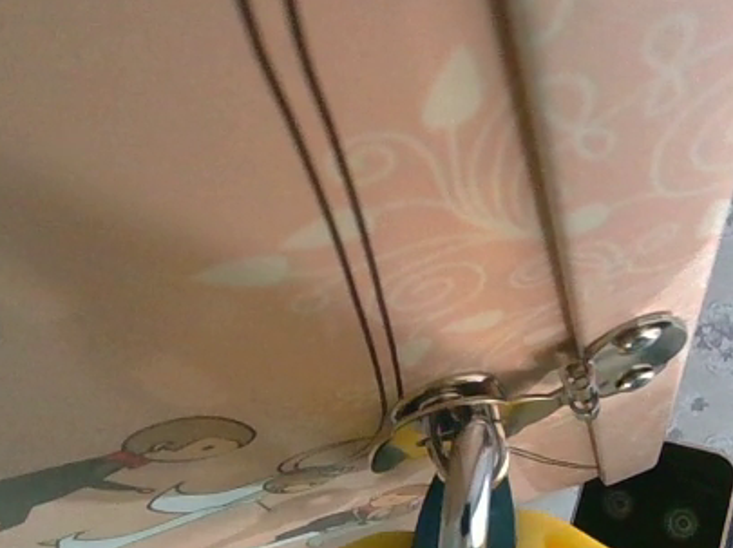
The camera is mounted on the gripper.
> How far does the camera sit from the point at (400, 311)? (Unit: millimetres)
61 millimetres
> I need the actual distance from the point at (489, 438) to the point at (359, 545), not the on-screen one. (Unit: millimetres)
23 millimetres
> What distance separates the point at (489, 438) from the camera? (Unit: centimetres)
7.1 centimetres
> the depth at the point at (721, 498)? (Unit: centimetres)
17.6 centimetres
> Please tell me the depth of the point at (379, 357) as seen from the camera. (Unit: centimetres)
6.8 centimetres
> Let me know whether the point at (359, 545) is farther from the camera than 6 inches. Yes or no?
no
